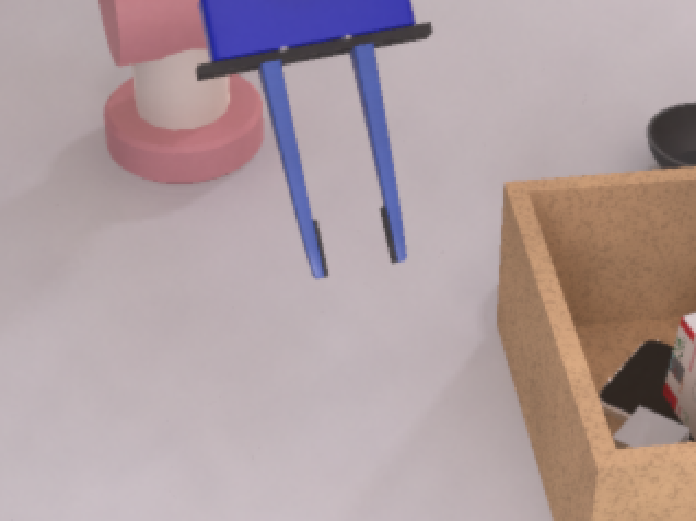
point (58,303) camera distance ... 124.2cm
point (239,27) z-depth ... 91.2cm
point (548,471) depth ... 108.1cm
3D dist point (504,371) to point (548,471) ... 11.8cm
measured depth of point (128,430) ... 114.2cm
real distance point (239,27) to point (64,417) ... 35.1cm
